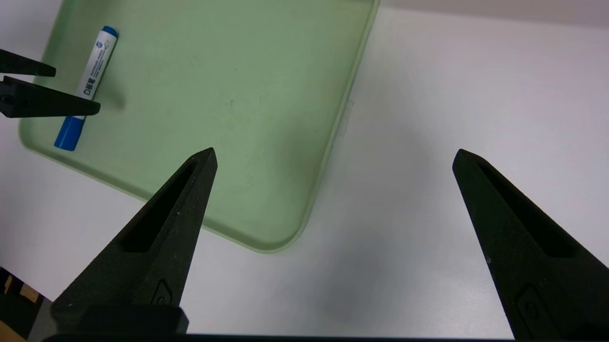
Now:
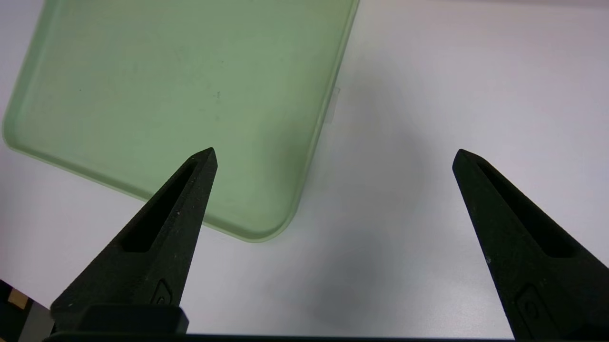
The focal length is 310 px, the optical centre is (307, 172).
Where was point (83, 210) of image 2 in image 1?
[98, 212]
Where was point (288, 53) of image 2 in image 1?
[302, 61]
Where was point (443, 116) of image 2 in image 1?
[458, 128]
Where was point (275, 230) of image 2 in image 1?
[288, 237]
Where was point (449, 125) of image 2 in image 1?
[464, 137]
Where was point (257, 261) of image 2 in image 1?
[270, 267]
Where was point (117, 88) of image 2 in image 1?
[132, 92]
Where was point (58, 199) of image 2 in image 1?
[73, 200]
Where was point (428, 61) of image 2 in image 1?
[444, 72]
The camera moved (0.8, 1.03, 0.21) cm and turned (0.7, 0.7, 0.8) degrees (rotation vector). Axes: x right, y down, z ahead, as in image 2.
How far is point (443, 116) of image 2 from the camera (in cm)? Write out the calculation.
Same point in image 1: (458, 128)
Lens distortion: small
With the camera's turn undone = (458, 128) rotated by (-0.7, -0.7, -0.8) degrees = (452, 130)
Disparity in y = 130 − 116 = 14 px
Pixels from centre = 130 − 172 = -42 px
Depth = (focal length × move down − pixels from centre × move ahead) ÷ disparity = (310 × 1.03 − (-42) × 0.21) ÷ 14 = (319.3 − (-8.82)) ÷ 14 = 328.12 ÷ 14 = 23.4 cm
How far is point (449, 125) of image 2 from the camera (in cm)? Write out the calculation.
Same point in image 1: (464, 137)
Lens distortion: small
With the camera's turn undone = (464, 137) rotated by (-0.7, -0.7, -0.8) degrees = (459, 139)
Disparity in y = 139 − 125 = 14 px
Pixels from centre = 139 − 172 = -33 px
Depth = (focal length × move down − pixels from centre × move ahead) ÷ disparity = (310 × 1.03 − (-33) × 0.21) ÷ 14 = (319.3 − (-6.93)) ÷ 14 = 326.23 ÷ 14 = 23.3 cm
